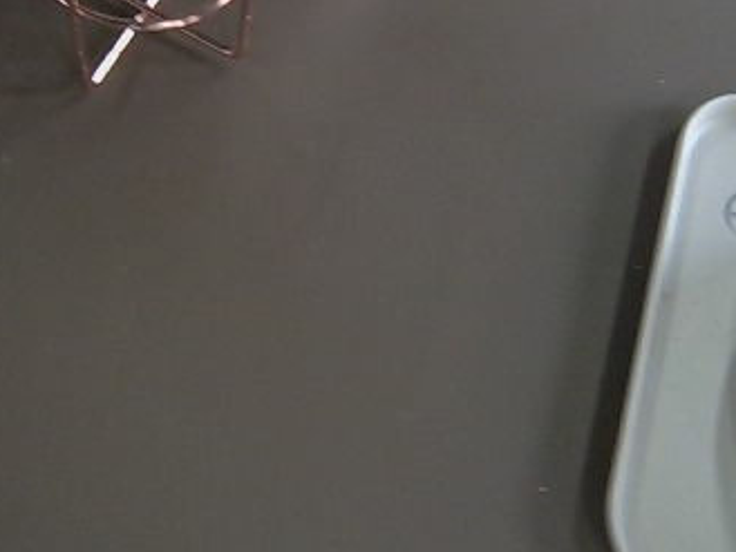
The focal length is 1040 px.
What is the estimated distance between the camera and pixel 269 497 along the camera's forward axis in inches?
14.64

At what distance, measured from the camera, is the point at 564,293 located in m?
0.417

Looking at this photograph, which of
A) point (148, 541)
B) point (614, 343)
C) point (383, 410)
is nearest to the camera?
point (148, 541)

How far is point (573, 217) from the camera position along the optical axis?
429 mm

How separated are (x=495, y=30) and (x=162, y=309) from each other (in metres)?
0.190

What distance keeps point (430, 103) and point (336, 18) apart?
0.055 metres

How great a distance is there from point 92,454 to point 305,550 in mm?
81

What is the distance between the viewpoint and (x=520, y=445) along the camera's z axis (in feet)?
1.294

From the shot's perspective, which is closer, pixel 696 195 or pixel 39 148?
pixel 39 148

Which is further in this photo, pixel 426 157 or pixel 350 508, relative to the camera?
pixel 426 157

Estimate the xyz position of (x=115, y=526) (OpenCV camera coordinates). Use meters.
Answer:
(-0.086, 0.085, 0.359)

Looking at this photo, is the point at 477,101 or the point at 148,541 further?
the point at 477,101

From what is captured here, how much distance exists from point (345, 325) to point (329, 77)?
10.7 centimetres

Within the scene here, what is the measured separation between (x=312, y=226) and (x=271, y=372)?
0.197 ft

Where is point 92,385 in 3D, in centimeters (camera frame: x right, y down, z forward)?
(-9.8, 3.9, 37.2)

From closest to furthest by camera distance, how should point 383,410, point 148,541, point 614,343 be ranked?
point 148,541 → point 383,410 → point 614,343

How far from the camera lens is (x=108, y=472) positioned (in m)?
0.364

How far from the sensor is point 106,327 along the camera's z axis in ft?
1.245

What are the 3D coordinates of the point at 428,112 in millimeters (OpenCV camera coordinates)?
(25, -68, 432)

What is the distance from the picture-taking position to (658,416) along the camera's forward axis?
40.7cm

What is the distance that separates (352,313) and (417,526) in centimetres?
8.1

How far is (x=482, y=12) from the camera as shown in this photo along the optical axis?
0.453 m

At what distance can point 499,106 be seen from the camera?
439 millimetres
